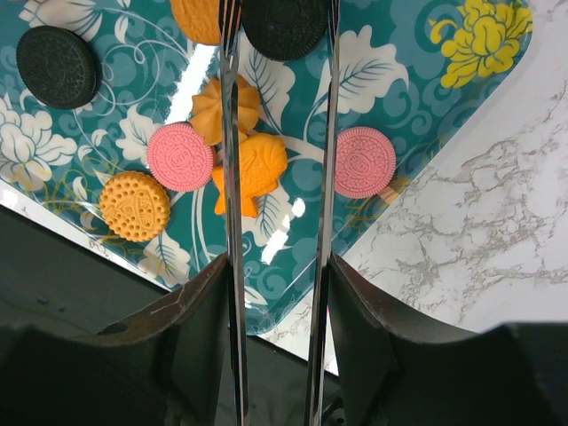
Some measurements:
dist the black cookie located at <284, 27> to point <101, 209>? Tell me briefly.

About 16.4 centimetres, straight-line.

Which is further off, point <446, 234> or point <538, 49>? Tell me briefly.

That's point <446, 234>.

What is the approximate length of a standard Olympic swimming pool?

A standard Olympic swimming pool is 50 metres long.

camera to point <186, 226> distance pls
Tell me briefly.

Around 24.4 centimetres.

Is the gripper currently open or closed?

It is open.

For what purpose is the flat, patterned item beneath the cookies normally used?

It appears to be a tray, which is normally used for carrying or serving food and drinks.

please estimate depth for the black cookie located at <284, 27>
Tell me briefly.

18.5 centimetres, roughly.

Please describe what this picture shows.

The picture shows a gripper with two long metal fingers above a teal floral surface holding round black, pink and orange cookie-like items and an orange fish-shaped item, with a white marbled surface alongside.

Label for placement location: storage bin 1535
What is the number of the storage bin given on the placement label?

The storage bin number is 1535.

